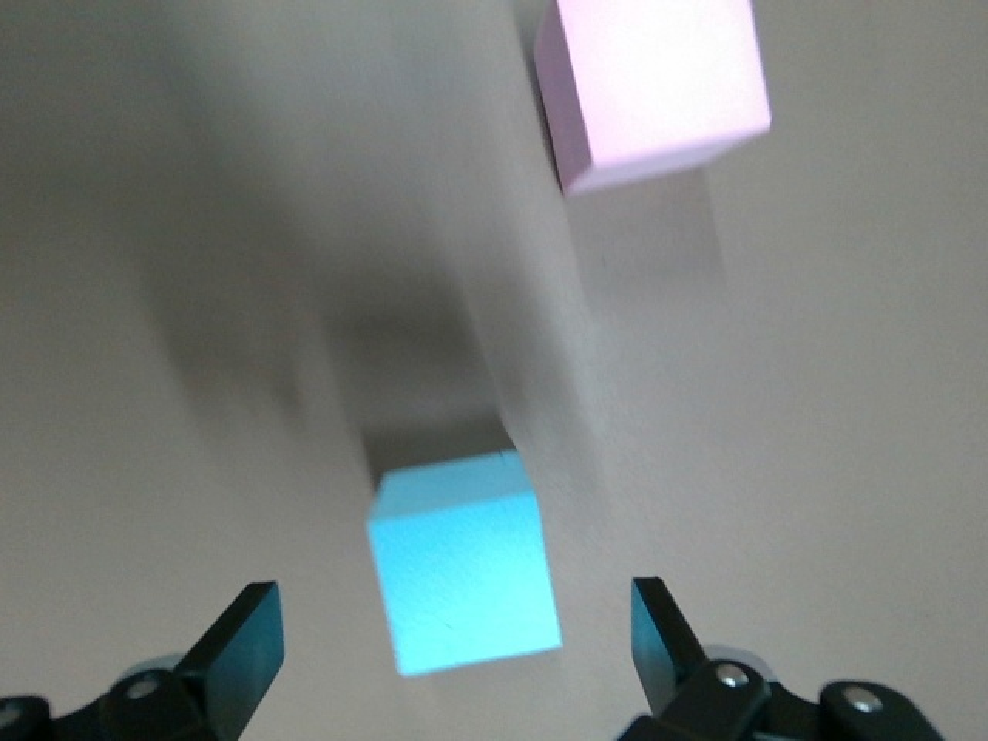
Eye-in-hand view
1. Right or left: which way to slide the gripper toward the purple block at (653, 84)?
Right.
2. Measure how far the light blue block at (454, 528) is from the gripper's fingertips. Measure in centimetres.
3.4cm.
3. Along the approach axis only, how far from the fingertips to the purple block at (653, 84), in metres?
0.043m.
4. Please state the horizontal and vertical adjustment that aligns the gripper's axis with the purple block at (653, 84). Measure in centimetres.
Right by 6.1cm; up by 14.8cm.
